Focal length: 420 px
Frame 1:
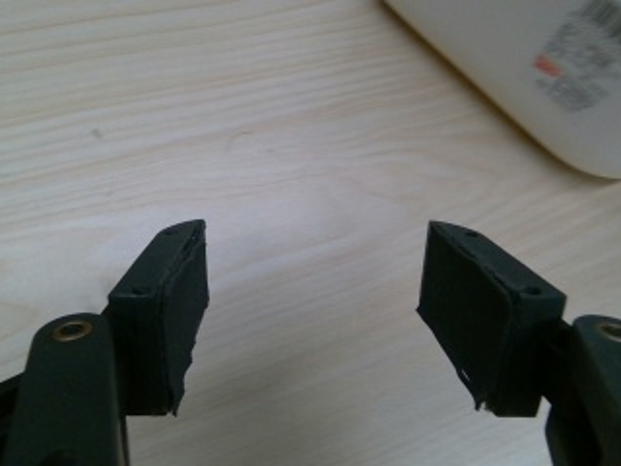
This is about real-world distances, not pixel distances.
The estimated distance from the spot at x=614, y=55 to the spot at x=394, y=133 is 7.9 centimetres.
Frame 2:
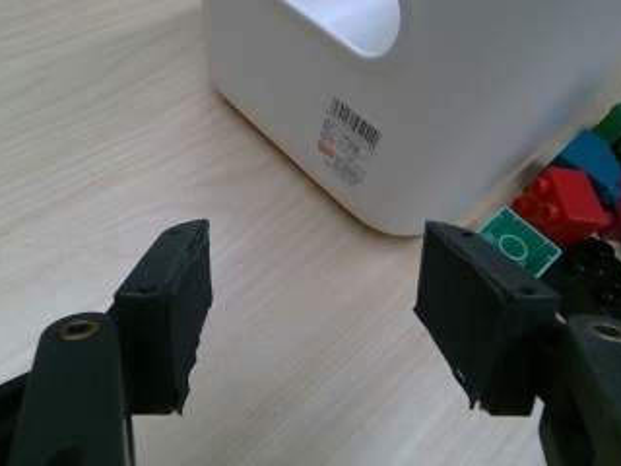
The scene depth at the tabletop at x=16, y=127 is 21.0 centimetres.
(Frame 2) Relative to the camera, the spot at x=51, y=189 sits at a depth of 19.4 centimetres.
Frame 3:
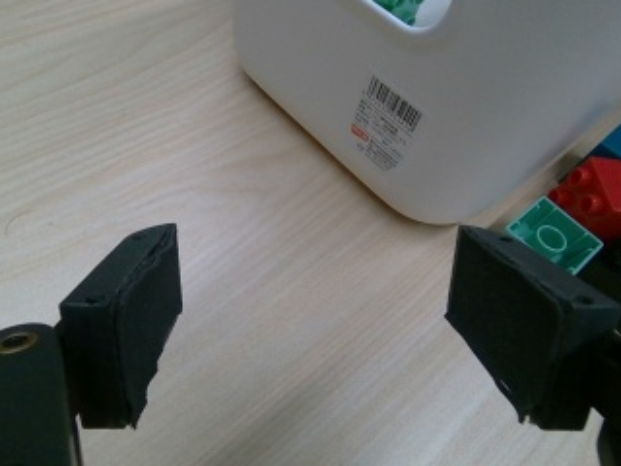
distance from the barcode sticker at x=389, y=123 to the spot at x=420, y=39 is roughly 3.5 centimetres
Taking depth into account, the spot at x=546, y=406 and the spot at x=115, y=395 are 7.3 centimetres apart.
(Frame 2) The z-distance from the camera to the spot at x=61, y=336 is 6.4 centimetres.
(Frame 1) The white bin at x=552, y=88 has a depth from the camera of 17.3 centimetres.
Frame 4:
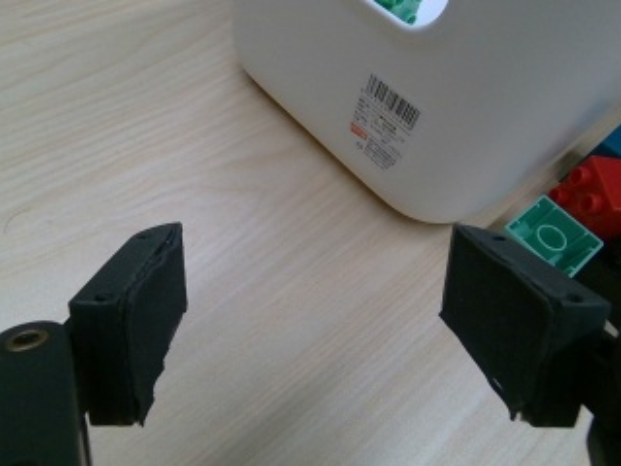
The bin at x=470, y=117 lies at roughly 14.4 centimetres from the camera.
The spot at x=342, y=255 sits 19.0 centimetres from the camera.
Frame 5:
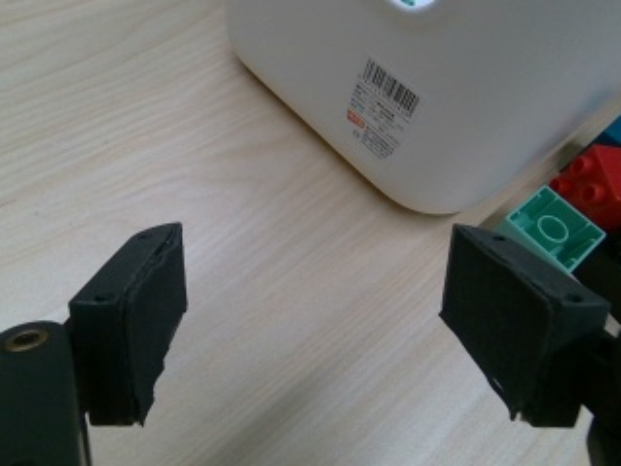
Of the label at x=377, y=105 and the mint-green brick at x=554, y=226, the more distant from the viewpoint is the mint-green brick.
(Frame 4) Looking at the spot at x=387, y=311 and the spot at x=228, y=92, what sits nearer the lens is the spot at x=387, y=311.
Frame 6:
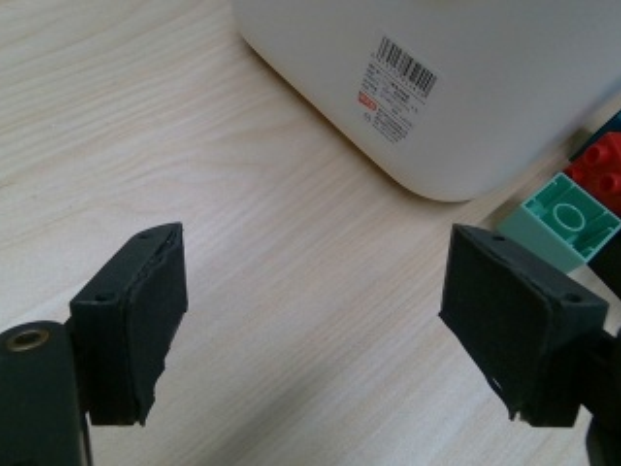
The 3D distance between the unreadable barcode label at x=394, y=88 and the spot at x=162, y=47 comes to 13.4 centimetres.
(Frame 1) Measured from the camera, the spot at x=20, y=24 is 18.2 centimetres away.
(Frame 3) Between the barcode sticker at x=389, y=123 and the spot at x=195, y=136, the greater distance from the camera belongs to the spot at x=195, y=136.
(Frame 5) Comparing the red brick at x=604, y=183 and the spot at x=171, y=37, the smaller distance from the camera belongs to the red brick at x=604, y=183.
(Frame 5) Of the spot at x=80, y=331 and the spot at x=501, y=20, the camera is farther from the spot at x=501, y=20.
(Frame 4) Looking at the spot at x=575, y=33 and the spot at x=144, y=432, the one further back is the spot at x=144, y=432.
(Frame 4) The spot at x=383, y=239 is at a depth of 19.8 centimetres.
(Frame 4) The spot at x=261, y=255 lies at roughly 18.3 centimetres from the camera.
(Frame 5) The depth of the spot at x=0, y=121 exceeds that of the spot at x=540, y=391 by 11.6 centimetres.
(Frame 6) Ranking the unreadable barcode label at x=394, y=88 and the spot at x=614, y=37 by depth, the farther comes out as the unreadable barcode label at x=394, y=88.
